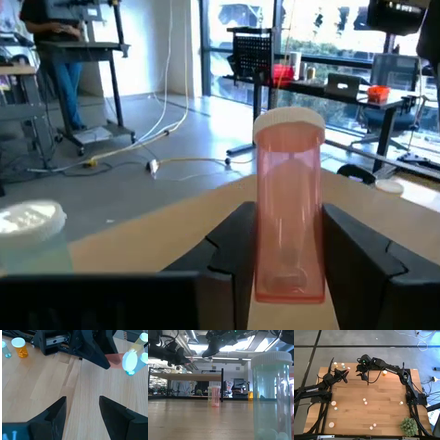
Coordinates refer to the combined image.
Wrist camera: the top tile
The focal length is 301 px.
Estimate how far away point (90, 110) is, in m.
3.879
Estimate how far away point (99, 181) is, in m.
2.394
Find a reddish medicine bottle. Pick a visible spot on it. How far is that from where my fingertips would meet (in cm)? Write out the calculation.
Where the fingertips would meet: pixel (289, 218), depth ~ 11.0 cm
Reddish medicine bottle: pixel (289, 205), depth ~ 9.9 cm
Ahead = object depth - fingertip depth = 9.9 - 11.0 = -1.1 cm
Right of the fingertips ~ -0.1 cm
Down from the fingertips ~ -0.6 cm
Total distance = sqrt(ahead**2 + right**2 + down**2) = sqrt((-1.1)**2 + (-0.1)**2 + (-0.6)**2) = 1.3 cm
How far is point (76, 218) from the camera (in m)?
1.907
